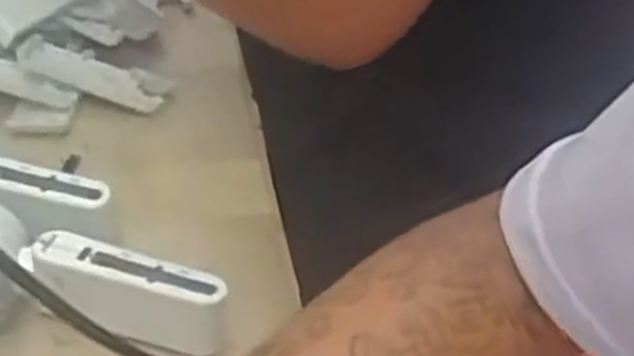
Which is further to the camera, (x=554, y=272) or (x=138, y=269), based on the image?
(x=138, y=269)

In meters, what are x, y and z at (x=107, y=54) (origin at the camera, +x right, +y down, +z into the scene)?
(-0.153, -0.090, 0.731)

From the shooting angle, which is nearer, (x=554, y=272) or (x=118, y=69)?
(x=554, y=272)

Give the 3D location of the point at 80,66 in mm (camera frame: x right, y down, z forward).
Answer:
(-168, -79, 712)

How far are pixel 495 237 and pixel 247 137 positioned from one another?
0.951 feet

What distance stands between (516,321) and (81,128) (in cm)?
37.3

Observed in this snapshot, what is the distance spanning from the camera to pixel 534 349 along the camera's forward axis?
0.397m

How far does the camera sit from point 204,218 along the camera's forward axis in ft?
2.013

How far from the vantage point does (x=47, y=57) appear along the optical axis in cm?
70.3

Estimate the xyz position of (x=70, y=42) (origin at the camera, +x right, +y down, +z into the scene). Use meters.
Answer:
(-0.182, -0.101, 0.740)

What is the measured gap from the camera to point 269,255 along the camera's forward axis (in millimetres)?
588

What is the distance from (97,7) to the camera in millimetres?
752

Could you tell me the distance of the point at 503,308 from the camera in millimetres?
396

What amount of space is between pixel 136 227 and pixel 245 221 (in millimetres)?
66

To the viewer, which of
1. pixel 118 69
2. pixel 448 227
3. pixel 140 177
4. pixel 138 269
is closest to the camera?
pixel 448 227

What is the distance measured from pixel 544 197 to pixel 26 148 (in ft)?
1.258

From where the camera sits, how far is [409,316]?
37.6 cm

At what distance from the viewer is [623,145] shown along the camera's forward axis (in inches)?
14.06

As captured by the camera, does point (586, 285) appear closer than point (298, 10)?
Yes

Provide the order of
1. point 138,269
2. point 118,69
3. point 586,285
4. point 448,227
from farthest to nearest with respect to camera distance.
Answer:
point 118,69 > point 138,269 > point 448,227 > point 586,285

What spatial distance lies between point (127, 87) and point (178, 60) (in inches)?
2.40

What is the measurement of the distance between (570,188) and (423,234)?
0.067 meters

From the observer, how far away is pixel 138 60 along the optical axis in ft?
2.398
